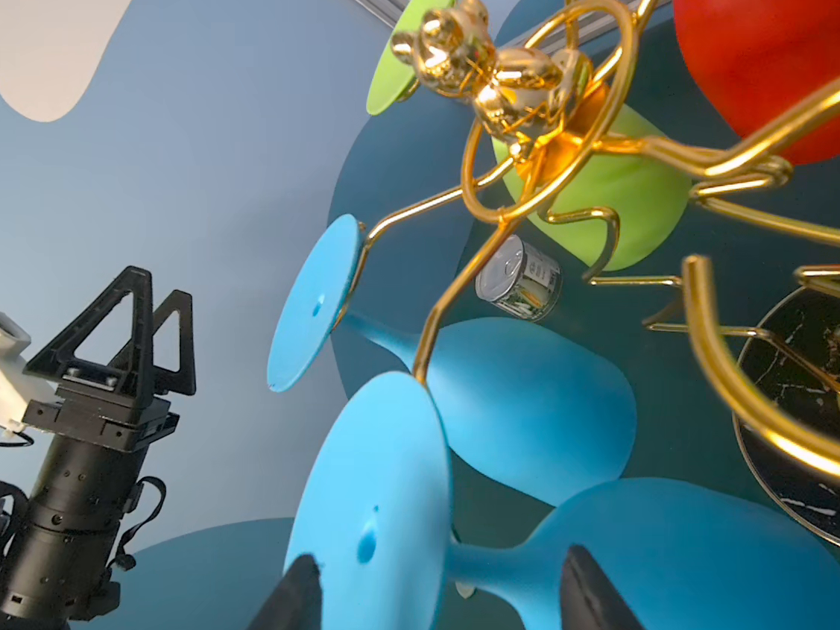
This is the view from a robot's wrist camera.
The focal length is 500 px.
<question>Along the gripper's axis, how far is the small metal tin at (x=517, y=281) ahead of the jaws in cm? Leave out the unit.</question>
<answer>41.2</answer>
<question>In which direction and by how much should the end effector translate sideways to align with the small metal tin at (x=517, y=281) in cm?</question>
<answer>right 9.7</answer>
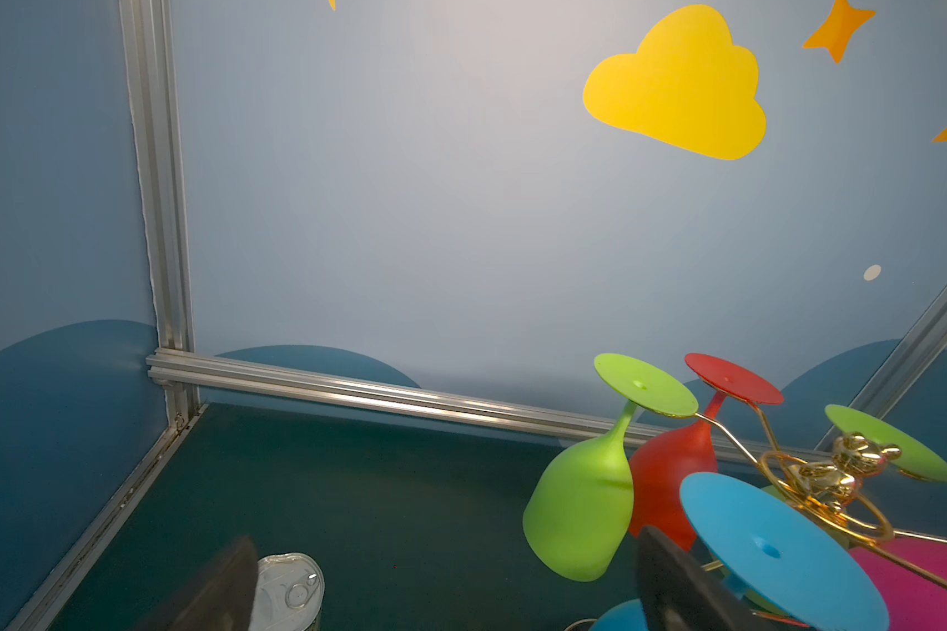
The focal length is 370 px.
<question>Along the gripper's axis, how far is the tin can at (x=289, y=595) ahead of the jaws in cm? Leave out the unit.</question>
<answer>13.6</answer>
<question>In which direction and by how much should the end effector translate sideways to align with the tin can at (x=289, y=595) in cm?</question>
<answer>left 12.9</answer>
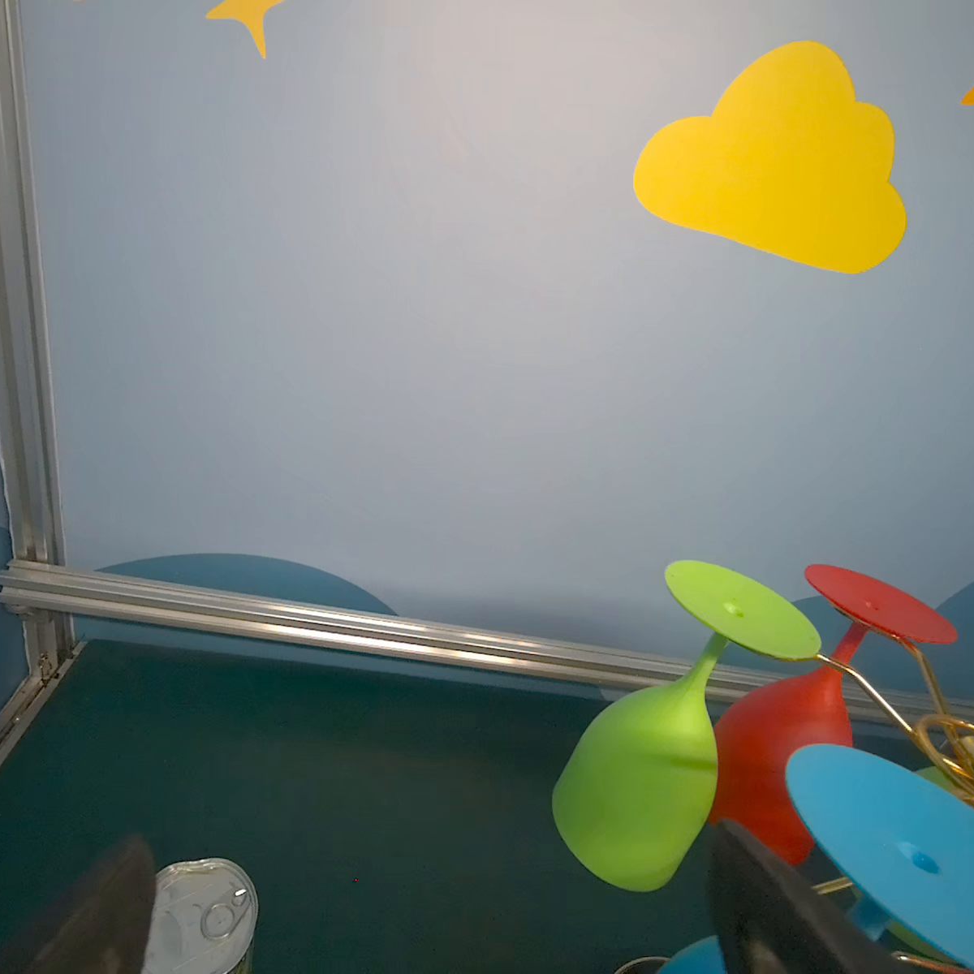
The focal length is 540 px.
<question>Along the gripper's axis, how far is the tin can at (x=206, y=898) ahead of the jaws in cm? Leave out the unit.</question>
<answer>14.9</answer>
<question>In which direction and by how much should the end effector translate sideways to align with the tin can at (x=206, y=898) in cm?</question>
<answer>left 13.1</answer>
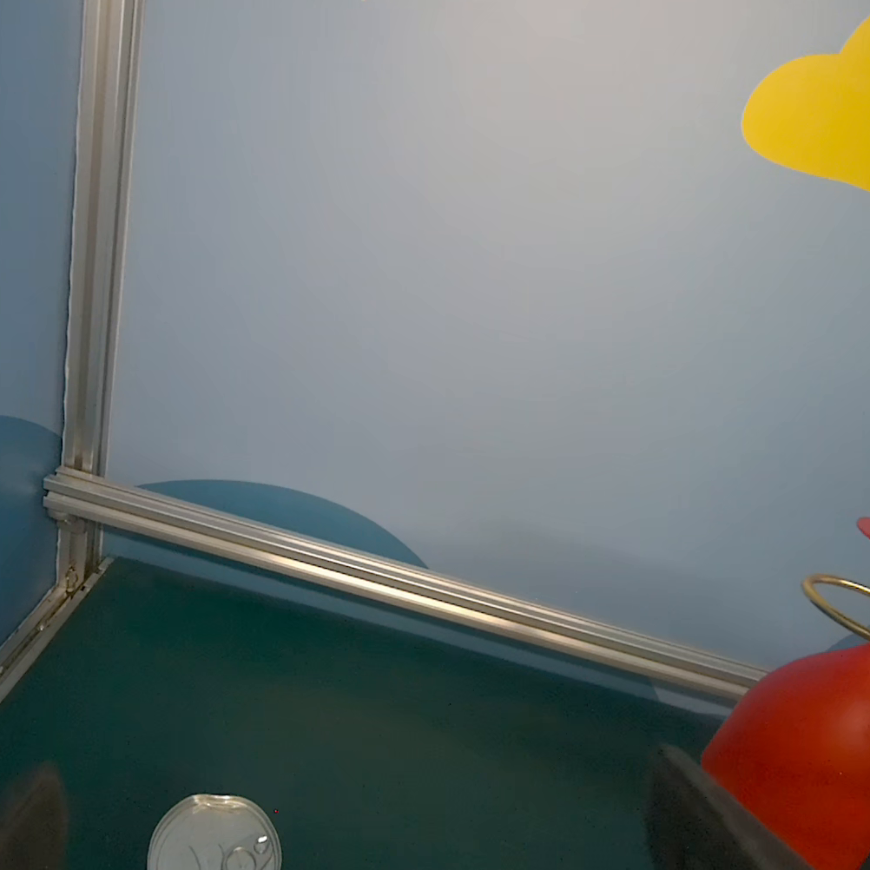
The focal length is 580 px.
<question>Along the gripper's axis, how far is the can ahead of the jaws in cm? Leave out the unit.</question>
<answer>13.1</answer>
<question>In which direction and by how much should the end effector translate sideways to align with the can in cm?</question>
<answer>left 7.0</answer>
